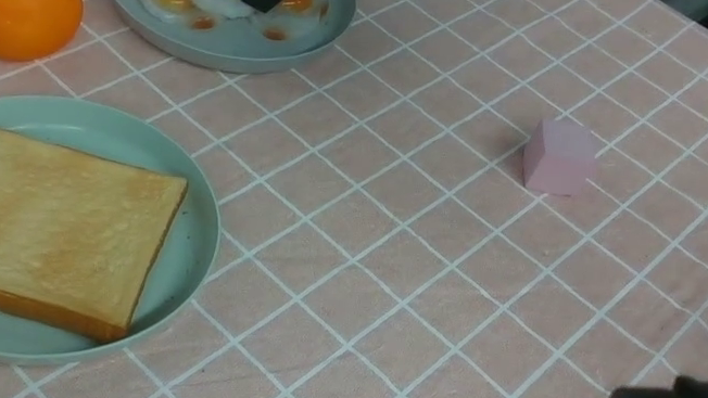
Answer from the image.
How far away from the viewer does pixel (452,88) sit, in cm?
In this image, the depth of pixel (452,88) is roughly 77.3 centimetres.
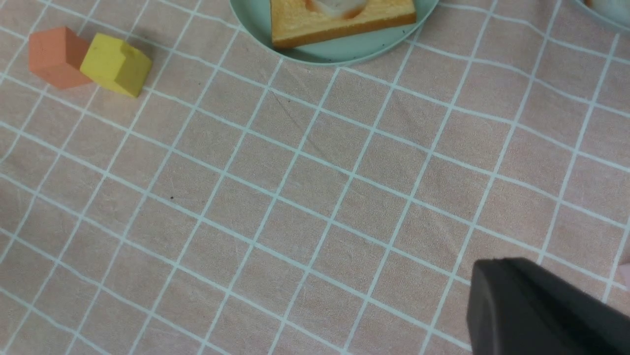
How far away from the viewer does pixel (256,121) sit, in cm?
In this image, the depth of pixel (256,121) is roughly 36.8 centimetres.
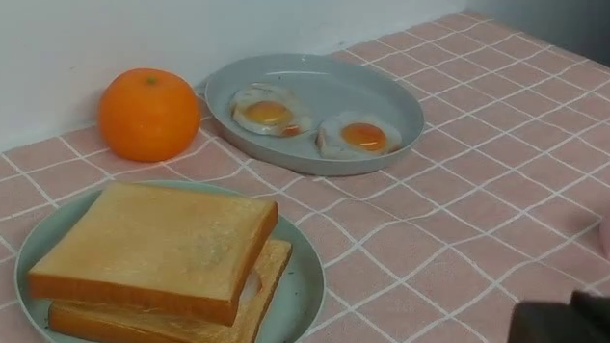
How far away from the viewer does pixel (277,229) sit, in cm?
In this image, the depth of pixel (277,229) is roughly 60.8 centimetres.
